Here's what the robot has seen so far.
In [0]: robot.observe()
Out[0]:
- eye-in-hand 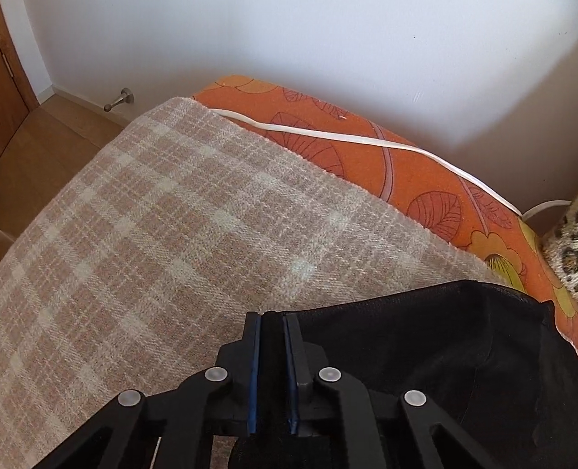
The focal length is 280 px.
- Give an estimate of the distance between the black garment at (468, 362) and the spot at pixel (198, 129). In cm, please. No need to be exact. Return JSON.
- {"estimate_cm": 21}
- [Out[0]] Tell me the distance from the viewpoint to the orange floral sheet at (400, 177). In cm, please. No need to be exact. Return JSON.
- {"estimate_cm": 16}
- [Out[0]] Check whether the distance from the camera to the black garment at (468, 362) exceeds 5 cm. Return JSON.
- {"estimate": true}
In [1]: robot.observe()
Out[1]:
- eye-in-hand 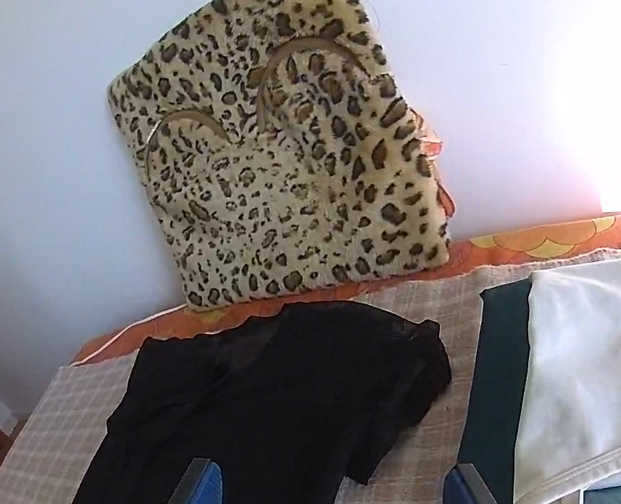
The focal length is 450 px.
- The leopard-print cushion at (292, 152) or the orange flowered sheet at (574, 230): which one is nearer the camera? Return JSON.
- {"estimate": "orange flowered sheet"}
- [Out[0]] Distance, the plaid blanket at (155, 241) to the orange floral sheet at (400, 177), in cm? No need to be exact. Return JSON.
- {"estimate_cm": 15}
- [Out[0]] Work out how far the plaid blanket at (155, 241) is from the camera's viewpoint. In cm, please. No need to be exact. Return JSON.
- {"estimate_cm": 13}
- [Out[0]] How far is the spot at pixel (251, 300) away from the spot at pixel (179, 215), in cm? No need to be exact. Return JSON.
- {"estimate_cm": 6}
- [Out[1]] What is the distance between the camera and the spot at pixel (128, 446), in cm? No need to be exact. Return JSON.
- {"estimate_cm": 42}
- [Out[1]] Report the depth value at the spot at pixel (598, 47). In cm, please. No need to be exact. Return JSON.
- {"estimate_cm": 38}
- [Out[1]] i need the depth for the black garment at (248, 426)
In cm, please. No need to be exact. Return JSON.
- {"estimate_cm": 36}
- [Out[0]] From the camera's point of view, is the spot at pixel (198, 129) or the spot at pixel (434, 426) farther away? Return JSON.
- {"estimate": "spot at pixel (198, 129)"}
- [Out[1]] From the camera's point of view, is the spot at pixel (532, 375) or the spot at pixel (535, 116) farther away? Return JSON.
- {"estimate": "spot at pixel (535, 116)"}
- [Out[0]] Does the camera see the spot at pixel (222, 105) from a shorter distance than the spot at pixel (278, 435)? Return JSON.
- {"estimate": false}
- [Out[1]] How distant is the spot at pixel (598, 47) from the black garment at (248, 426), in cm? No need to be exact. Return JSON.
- {"estimate_cm": 52}
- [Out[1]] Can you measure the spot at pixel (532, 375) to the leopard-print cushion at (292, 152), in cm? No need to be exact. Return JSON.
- {"estimate_cm": 35}
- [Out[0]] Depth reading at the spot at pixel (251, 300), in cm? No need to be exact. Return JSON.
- {"estimate_cm": 12}
